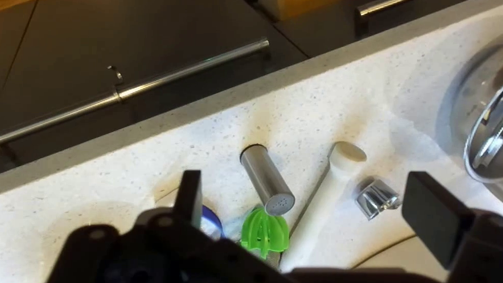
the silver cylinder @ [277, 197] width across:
2.9 centimeters
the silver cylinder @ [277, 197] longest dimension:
8.3 centimeters
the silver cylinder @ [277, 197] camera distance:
36.3 centimeters
